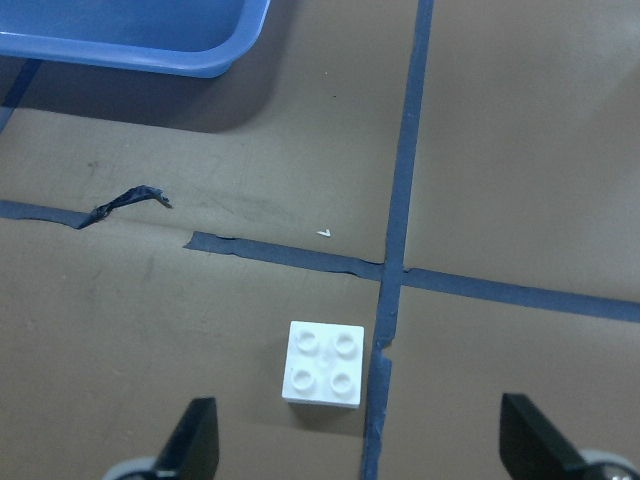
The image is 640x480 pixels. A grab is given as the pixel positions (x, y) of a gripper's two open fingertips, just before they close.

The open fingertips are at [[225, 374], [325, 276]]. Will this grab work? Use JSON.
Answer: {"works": false, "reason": "slips"}

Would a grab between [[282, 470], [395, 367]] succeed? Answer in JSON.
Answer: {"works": false, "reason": "slips"}

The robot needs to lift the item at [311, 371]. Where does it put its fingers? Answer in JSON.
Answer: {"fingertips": [[263, 362], [385, 374]]}

